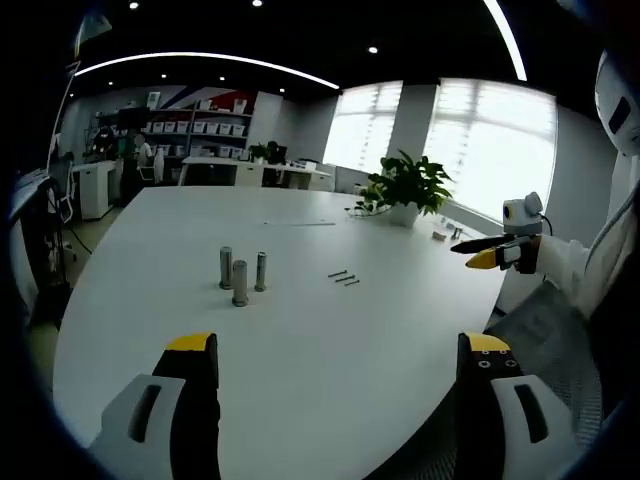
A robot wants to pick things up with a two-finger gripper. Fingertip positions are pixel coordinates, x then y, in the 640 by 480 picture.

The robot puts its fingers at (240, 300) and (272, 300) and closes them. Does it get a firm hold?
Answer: No

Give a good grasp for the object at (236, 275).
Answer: [[225, 282], [254, 283]]

